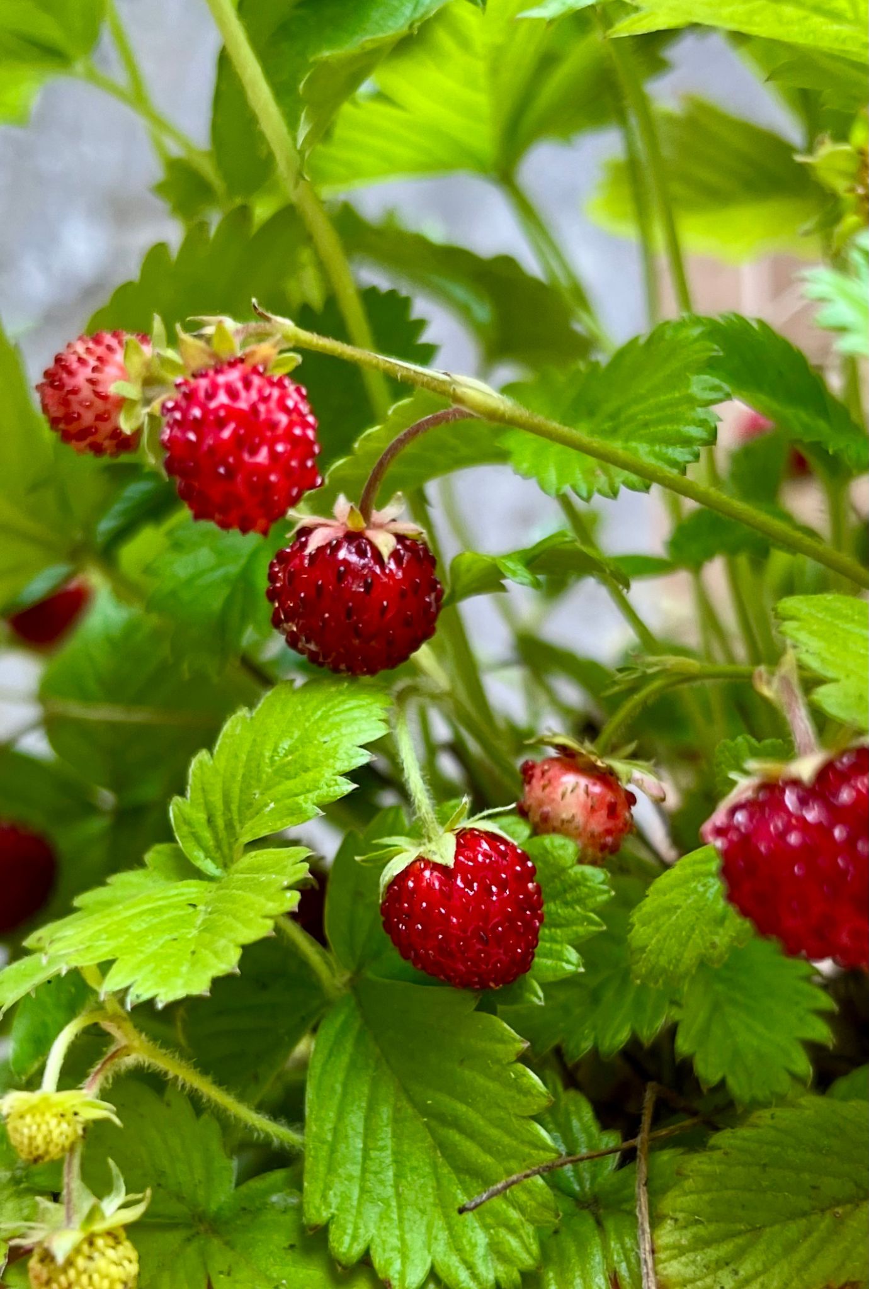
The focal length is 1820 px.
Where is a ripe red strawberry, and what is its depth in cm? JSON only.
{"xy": [802, 858], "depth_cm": 12.0}
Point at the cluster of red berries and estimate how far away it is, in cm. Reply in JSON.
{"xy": [255, 490], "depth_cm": 13.3}
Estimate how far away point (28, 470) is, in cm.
19.4
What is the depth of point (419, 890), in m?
0.141
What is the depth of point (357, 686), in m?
0.152
